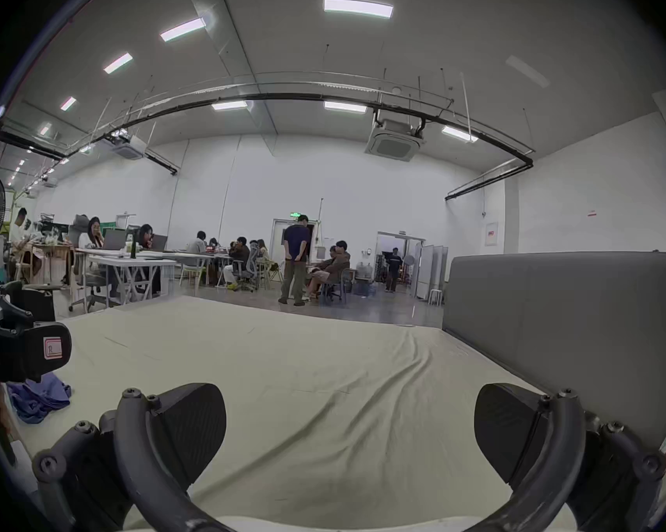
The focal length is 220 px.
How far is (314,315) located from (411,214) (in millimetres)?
5388

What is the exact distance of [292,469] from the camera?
271mm

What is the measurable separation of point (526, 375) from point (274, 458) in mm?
883

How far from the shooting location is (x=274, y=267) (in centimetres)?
653.6

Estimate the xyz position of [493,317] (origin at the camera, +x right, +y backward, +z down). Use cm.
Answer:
(75.7, -84.8, 23.6)

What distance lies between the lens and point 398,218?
24.015 feet

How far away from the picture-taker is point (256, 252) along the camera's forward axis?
4.84m

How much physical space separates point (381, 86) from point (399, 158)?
2105 mm

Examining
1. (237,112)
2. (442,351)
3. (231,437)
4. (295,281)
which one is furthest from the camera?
(237,112)

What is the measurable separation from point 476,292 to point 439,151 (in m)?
7.73

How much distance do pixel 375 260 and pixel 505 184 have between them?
561.6 cm

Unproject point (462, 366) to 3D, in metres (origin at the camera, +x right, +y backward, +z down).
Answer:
(0.530, -0.742, 0.413)

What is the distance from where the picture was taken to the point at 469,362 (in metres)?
0.78

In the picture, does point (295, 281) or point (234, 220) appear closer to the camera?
point (295, 281)

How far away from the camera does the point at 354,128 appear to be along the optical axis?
6.45 m

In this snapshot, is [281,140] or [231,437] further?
[281,140]

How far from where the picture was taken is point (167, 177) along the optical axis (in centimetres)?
714.0

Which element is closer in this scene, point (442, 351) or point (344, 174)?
point (442, 351)

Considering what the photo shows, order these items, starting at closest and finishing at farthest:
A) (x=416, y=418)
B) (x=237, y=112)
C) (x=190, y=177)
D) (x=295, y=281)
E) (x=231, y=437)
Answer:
(x=231, y=437) < (x=416, y=418) < (x=295, y=281) < (x=237, y=112) < (x=190, y=177)

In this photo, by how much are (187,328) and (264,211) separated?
6.95 meters

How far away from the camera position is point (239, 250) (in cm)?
466.6

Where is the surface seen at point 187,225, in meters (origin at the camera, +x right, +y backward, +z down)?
(-5.469, -7.176, -1.572)

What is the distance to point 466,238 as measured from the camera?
24.026 feet
